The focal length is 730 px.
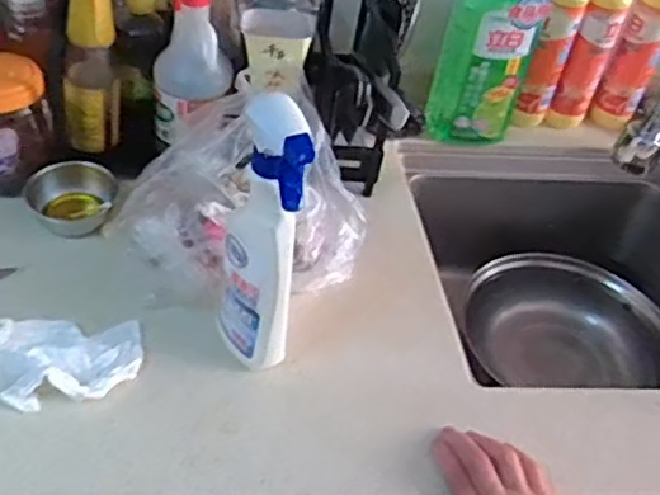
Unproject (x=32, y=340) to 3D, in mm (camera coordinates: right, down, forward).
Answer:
(-269, 84, 653)

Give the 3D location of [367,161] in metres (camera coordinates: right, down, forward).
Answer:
(0.042, -0.101, 0.858)

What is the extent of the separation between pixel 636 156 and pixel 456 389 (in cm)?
37.3

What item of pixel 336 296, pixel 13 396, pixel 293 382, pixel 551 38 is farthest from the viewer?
pixel 551 38

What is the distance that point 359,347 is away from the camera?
74.6 centimetres

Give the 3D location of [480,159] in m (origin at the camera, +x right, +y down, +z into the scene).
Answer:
(0.203, -0.122, 1.017)

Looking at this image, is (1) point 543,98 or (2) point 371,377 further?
(1) point 543,98

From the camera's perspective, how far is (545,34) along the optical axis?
0.93 metres

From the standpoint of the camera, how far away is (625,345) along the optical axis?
1.04m

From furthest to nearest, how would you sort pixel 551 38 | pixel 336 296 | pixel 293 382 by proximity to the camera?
pixel 551 38 → pixel 336 296 → pixel 293 382

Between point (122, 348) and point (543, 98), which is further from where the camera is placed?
point (543, 98)

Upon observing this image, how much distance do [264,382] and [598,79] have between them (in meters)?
0.64

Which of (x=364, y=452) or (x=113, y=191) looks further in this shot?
(x=113, y=191)

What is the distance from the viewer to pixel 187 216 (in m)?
0.71

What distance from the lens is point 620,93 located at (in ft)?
3.43

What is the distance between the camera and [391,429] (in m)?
0.68

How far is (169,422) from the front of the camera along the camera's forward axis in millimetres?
635

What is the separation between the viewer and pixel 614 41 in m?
0.97

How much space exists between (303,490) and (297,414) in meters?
0.07

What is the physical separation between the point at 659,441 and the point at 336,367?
301mm

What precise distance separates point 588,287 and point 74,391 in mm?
730

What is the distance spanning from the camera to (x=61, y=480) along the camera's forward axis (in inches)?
23.23

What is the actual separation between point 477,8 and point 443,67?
0.10m
